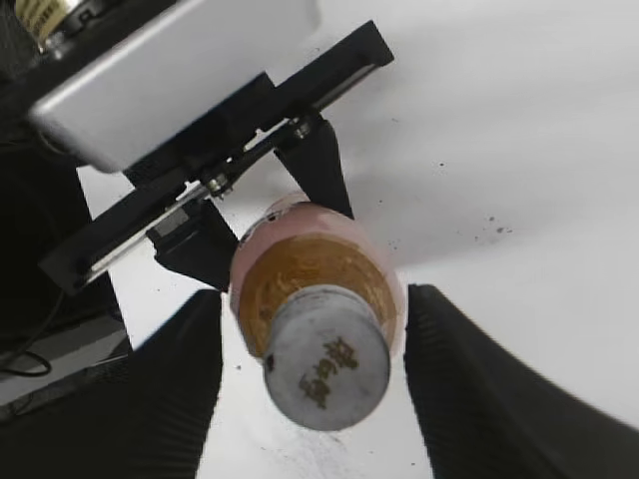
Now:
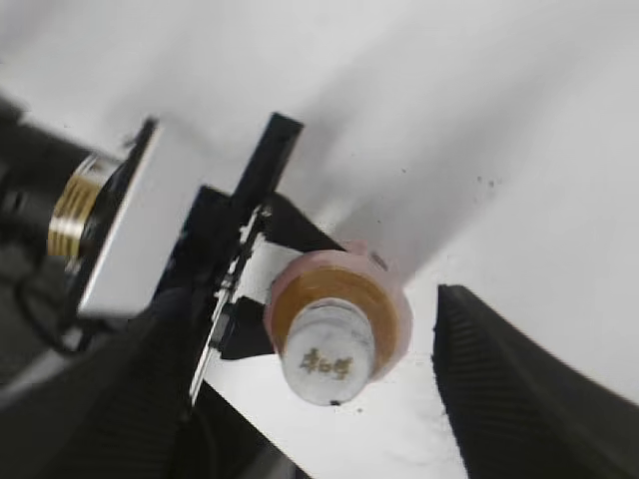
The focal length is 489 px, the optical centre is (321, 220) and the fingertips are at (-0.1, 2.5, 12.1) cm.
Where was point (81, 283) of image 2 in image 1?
[53, 78]
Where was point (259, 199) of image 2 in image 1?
[299, 110]
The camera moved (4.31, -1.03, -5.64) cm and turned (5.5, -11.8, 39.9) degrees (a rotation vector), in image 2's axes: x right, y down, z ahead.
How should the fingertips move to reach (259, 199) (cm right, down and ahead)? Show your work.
Same point in image 1: (299, 110)
Lens distortion: small
With the camera's turn undone = (299, 110) rotated by (-5.5, 11.8, -39.9) degrees = (343, 161)
Parallax in x = 343 − 259 = 84 px
Pixels from centre = 343 − 321 = 22 px
Depth = (focal length × move right − pixels from centre × move ahead) ÷ parallax = (489 × 4.31 − 22 × (-5.64)) ÷ 84 = (2107.59 − (-124.08)) ÷ 84 = 2231.67 ÷ 84 = 26.6 cm
Right of the camera = (x − centre x) × depth ÷ focal length = (259 − 321) × 26.6 ÷ 489 = -3.4 cm
Down from the camera = (y − centre y) × depth ÷ focal length = (199 − 220) × 26.6 ÷ 489 = -1.1 cm
Offset = (right, down, depth) − fingertips = (-3.4, -1.1, 26.6) − (-0.1, 2.5, 12.1) = (-3.3, -3.6, 14.5) cm
Between the fingers? no
